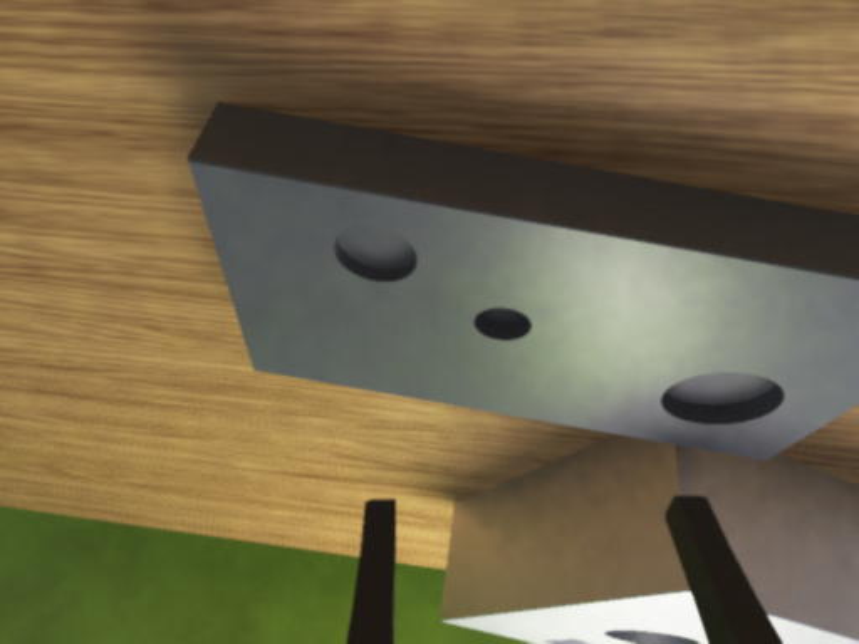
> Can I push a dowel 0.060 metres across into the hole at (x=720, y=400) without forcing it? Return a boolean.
false
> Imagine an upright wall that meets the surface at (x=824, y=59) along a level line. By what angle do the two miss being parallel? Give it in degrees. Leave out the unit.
90
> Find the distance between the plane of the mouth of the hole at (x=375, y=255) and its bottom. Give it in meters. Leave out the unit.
0.004
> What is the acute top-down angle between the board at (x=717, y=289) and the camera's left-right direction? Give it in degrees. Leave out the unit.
6
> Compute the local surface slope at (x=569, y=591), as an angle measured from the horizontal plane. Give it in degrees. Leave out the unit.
90
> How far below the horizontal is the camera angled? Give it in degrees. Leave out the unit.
34
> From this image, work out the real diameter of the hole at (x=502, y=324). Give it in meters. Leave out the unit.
0.015
